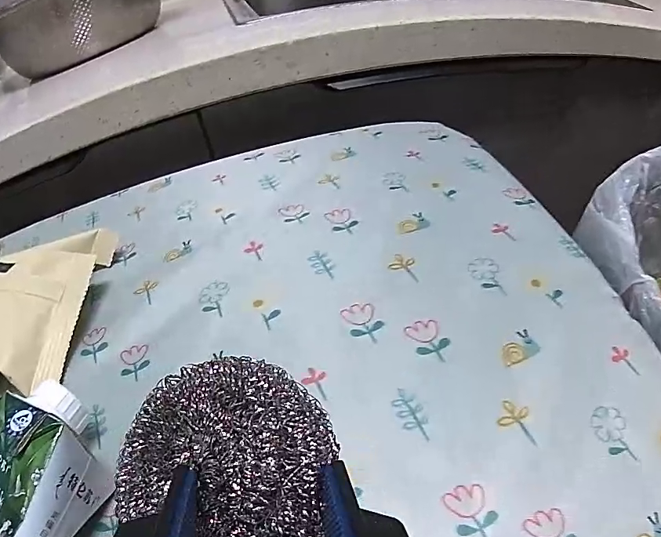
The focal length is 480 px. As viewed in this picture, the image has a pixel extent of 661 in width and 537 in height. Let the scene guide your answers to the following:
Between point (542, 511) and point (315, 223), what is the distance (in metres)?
0.190

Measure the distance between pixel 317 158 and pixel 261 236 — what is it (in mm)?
91

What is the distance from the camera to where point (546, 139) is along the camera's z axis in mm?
500

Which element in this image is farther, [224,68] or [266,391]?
[224,68]

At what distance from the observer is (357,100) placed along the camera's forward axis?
0.424 meters

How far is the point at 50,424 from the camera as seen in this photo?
0.139 m

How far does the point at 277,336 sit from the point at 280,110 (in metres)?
0.263

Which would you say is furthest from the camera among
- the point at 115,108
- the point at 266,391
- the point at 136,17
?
the point at 136,17

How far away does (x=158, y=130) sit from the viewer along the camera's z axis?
398 mm

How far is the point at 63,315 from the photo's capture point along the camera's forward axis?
0.224 metres

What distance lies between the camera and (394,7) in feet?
1.417

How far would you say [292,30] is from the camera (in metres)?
0.399

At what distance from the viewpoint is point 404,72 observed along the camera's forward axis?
1.358ft

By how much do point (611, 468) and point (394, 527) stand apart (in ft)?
0.372

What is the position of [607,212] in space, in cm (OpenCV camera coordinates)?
(15.9, -3.8, 24.7)

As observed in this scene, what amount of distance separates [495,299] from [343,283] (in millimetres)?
73

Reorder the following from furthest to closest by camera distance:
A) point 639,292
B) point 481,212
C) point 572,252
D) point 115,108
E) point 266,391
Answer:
point 115,108
point 481,212
point 572,252
point 639,292
point 266,391

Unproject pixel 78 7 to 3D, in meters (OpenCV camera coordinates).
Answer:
(-0.269, -0.318, 0.449)

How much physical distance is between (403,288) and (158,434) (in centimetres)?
13.9

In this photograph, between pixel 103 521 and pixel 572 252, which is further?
pixel 572 252

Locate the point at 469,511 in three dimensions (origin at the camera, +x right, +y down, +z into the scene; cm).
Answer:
(5.0, 7.9, 14.6)

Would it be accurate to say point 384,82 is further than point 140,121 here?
Yes

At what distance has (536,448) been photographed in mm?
160
